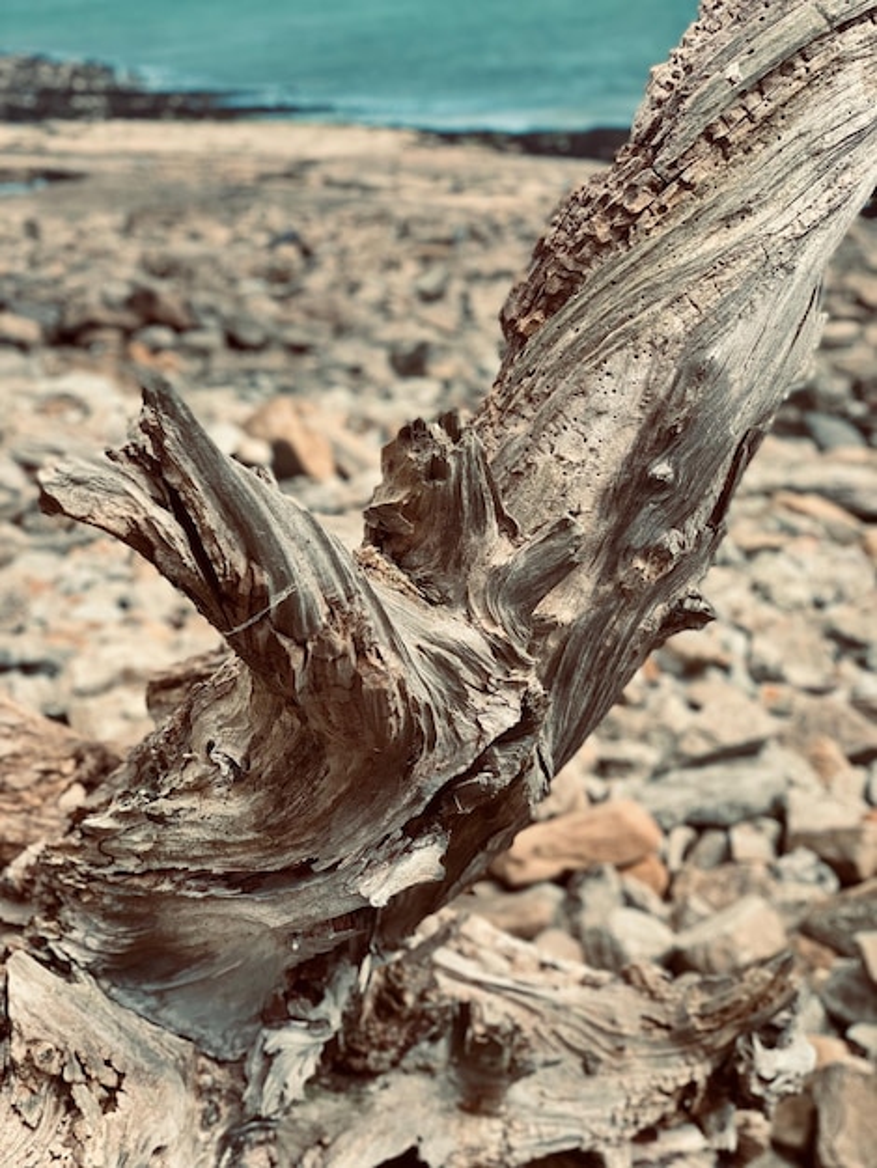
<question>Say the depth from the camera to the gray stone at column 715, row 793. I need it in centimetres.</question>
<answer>around 198.8 centimetres</answer>
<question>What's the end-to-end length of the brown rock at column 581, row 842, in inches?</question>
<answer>around 6.8 inches</answer>
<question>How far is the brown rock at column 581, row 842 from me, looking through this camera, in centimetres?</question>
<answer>around 187.1 centimetres</answer>
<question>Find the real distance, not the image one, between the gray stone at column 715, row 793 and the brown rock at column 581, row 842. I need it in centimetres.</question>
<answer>around 19.9 centimetres</answer>
